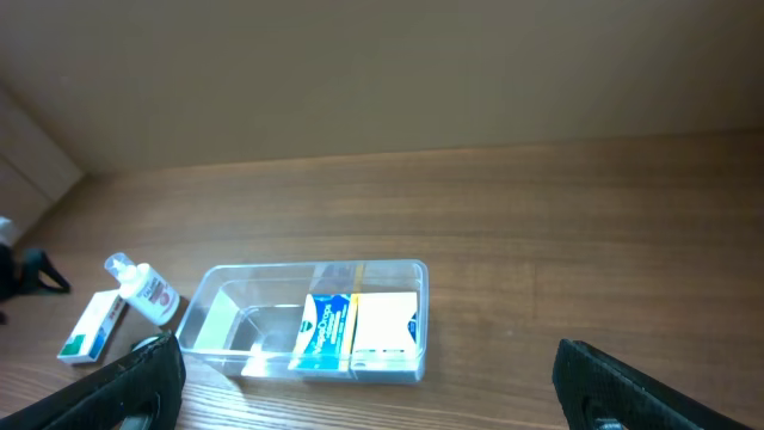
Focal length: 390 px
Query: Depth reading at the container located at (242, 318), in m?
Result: roughly 0.603 m
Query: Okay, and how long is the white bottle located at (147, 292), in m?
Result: roughly 0.134 m
